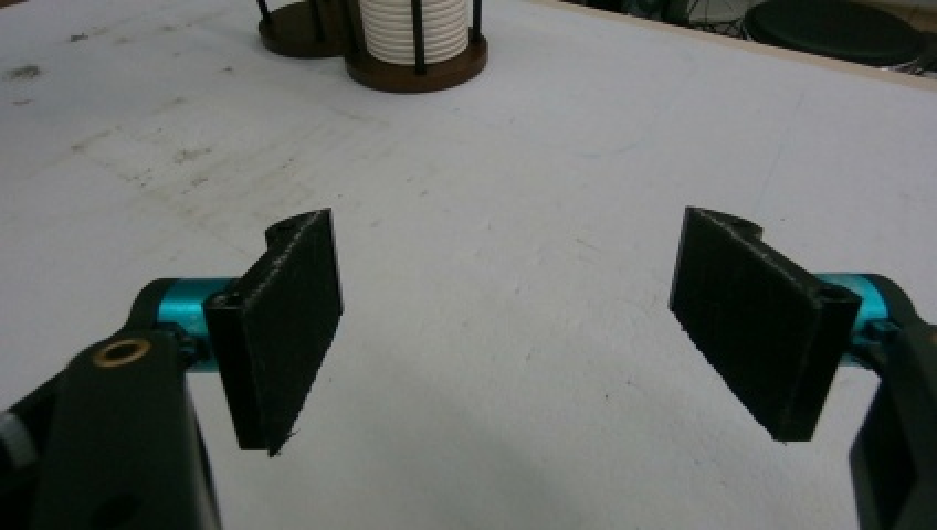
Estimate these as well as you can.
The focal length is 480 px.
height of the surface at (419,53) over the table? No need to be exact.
1 inch.
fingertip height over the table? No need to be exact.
3 inches.
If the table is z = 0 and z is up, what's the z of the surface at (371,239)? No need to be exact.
0 inches.
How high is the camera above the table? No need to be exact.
6 inches.
